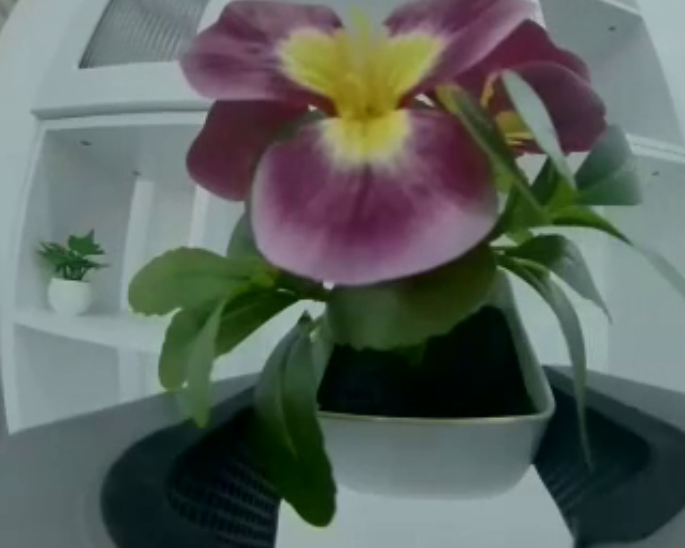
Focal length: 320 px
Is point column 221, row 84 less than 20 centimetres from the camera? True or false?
true
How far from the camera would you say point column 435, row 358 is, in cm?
7.1 centimetres
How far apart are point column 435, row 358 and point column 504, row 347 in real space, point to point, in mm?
16 millimetres
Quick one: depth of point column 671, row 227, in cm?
37.7 centimetres
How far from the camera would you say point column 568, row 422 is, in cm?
6.0 centimetres
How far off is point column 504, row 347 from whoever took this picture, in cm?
6.8 centimetres
